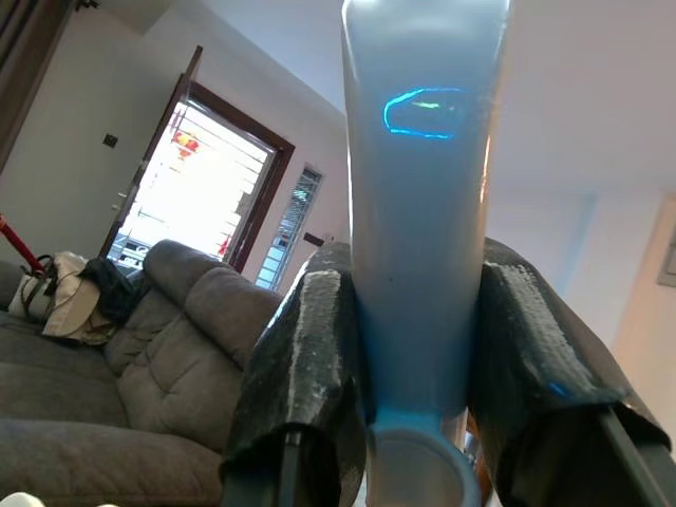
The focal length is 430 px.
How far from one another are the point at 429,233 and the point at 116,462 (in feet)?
3.216

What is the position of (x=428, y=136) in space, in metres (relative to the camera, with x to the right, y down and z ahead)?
(0.013, -0.017, 0.063)

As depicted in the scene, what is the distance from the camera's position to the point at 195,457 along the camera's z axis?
924 mm

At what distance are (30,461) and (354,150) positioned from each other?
1.001m

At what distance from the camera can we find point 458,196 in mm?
63

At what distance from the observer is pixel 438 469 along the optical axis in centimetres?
6.7

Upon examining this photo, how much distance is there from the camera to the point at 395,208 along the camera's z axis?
0.209 feet

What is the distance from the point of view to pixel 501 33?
6.4 cm

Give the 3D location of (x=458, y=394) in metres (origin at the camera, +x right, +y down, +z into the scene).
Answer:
(0.020, 0.024, 0.071)

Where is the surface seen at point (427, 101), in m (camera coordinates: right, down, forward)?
(0.013, -0.022, 0.064)

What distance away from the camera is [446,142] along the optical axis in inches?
2.48

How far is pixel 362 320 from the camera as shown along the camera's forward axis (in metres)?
0.069

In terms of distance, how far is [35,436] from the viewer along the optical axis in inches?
32.83

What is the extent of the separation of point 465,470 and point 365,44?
0.218 feet

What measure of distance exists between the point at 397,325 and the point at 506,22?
0.162ft

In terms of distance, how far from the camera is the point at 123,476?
817mm

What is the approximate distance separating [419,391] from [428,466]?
11 mm

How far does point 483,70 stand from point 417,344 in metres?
0.043
